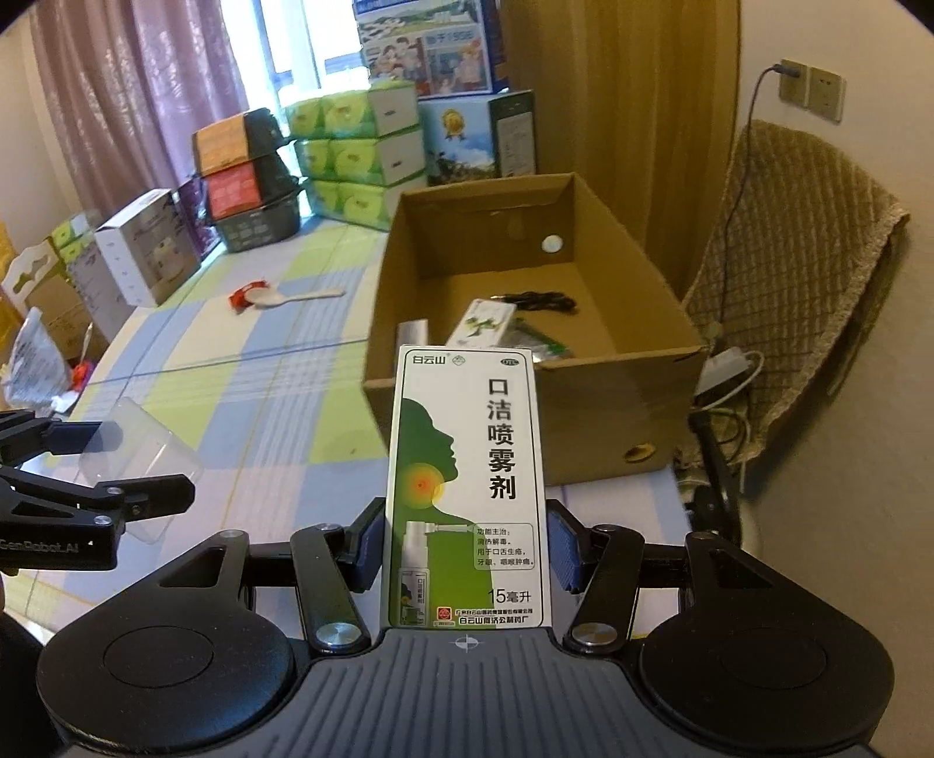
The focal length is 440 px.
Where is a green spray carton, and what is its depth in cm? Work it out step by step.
Location: (465, 551)
Edge pixels: (387, 487), (543, 487)
Apparent span = 543 - 387 = 156 px
Real span: about 4.9 cm
Distance = focal length * real span / apparent span = 440 * 4.9 / 156 = 13.8 cm
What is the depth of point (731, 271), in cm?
73.8
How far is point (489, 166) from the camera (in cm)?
60.9
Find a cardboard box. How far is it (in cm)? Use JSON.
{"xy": [147, 248], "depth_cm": 58.7}
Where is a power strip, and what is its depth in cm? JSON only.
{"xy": [728, 364], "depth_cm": 68.9}
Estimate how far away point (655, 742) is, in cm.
3.5
